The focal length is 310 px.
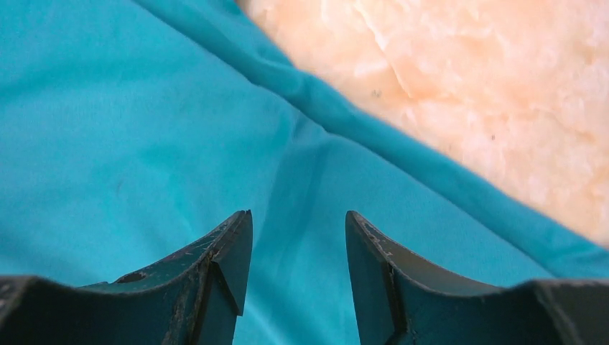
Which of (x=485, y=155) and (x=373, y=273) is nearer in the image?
(x=373, y=273)

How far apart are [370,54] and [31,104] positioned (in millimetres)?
221

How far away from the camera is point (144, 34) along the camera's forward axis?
0.20 meters

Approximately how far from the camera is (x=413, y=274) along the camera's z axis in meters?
0.08

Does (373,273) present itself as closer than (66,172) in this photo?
Yes

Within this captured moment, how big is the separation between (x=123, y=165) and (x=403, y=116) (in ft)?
0.61

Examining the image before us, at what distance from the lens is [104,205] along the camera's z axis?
0.20 meters

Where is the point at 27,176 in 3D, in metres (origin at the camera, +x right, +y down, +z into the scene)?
(-0.174, 0.001, 0.193)

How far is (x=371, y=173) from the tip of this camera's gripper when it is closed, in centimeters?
7.8

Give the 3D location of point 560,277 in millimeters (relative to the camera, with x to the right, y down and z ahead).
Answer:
(176, 71, 212)

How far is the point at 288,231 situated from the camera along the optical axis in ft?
0.67

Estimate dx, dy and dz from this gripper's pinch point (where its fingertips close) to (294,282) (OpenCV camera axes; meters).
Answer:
(-0.003, 0.051, 0.057)

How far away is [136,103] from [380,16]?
0.562ft

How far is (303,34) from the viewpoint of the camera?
206mm

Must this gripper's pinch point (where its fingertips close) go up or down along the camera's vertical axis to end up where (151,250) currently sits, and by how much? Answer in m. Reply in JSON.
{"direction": "down", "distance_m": 0.029}

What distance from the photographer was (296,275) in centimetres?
20.6

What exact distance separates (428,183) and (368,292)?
0.429ft

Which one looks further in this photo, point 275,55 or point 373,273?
point 275,55

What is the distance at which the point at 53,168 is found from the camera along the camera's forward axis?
0.20 m

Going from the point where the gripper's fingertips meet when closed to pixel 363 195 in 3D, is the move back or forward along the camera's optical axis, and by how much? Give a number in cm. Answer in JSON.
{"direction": "forward", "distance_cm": 5.8}

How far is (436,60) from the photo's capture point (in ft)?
0.69

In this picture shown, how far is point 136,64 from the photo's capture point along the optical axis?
19.7 cm

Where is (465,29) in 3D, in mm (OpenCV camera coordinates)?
(111, -99, 211)

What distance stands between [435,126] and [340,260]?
11.2 cm

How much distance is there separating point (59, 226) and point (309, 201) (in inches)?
6.30
